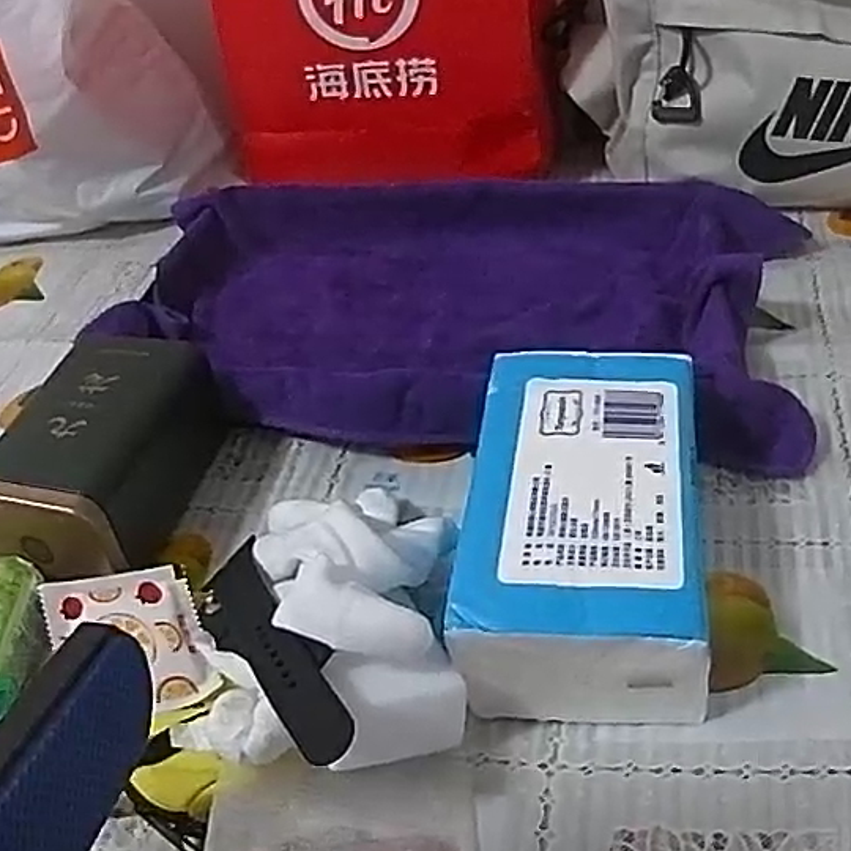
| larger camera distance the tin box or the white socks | The tin box |
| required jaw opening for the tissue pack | 9 cm |
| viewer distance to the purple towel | 57 cm |
